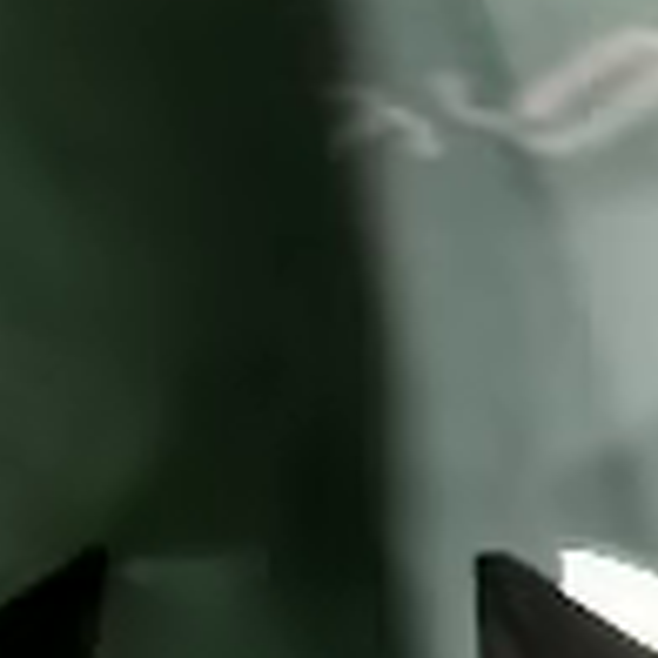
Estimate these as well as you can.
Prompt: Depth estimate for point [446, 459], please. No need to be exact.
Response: ~18cm

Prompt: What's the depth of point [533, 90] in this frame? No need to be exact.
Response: ~15cm

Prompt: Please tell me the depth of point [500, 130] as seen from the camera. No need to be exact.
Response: ~15cm

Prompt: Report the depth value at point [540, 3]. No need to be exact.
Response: ~14cm

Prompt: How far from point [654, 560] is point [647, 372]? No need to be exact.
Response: ~2cm

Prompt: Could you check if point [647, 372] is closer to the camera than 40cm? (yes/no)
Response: Yes

